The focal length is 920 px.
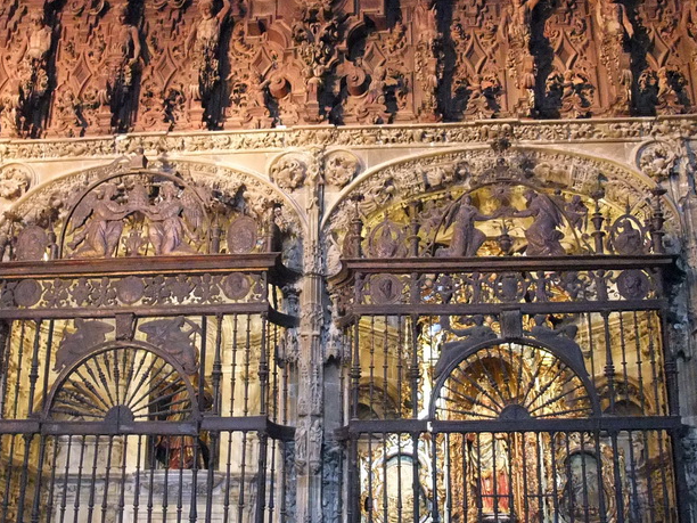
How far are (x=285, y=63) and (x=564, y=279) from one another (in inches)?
153

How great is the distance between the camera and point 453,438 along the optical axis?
12747mm

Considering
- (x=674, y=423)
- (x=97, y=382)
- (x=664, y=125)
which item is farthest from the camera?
(x=97, y=382)

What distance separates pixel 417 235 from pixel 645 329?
357cm

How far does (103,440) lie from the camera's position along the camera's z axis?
12.5 meters

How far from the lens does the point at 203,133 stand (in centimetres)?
965

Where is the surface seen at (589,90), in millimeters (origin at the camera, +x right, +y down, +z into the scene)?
(2523, -1785, 9718)

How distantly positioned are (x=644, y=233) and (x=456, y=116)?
2.34 metres

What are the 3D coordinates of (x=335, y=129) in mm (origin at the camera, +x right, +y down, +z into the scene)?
(-136, -1354, 9495)

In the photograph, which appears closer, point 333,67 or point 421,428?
point 421,428

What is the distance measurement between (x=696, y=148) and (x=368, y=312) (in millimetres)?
3753

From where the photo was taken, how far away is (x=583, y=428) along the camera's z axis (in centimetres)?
772

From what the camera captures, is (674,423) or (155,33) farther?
(155,33)

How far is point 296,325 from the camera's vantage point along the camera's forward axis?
8.73m

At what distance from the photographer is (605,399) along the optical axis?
13.8 metres

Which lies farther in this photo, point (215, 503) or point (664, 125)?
point (215, 503)

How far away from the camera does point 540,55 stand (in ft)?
32.9

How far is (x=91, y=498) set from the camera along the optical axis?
7.83m

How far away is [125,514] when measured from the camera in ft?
40.0

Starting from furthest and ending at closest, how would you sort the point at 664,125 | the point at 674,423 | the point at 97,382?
the point at 97,382 → the point at 664,125 → the point at 674,423

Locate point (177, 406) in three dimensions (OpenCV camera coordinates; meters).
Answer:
(-2.45, 2.07, 12.97)

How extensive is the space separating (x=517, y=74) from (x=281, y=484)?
489cm

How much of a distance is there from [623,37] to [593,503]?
6883 millimetres
